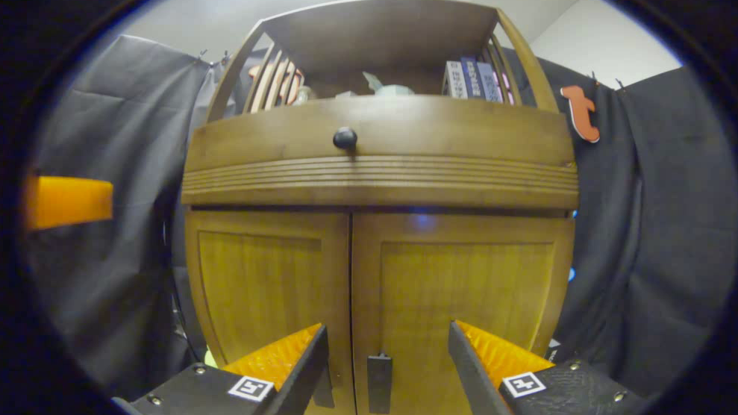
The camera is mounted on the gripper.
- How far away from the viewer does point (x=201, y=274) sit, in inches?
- I'd say 11.1 inches.
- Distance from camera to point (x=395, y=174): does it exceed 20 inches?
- no
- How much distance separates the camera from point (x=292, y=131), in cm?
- Roughly 25.9 centimetres from the viewpoint.
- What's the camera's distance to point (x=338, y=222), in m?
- 0.246 metres, roughly.
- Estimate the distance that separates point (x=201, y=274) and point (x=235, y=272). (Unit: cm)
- Roughly 7.7 centimetres.
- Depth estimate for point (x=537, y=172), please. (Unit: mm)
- Somewhere near 205 millimetres.
